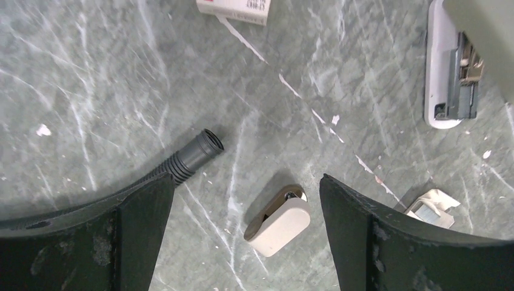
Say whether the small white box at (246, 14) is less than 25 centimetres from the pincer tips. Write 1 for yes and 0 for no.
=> 1
